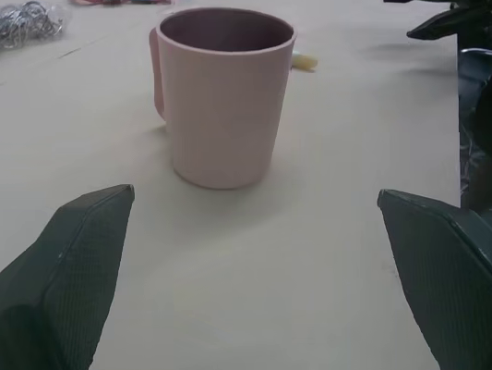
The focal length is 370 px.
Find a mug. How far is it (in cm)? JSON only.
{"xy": [221, 58], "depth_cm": 17.9}
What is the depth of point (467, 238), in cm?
6.7
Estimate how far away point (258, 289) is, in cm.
18.4
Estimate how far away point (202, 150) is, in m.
0.218
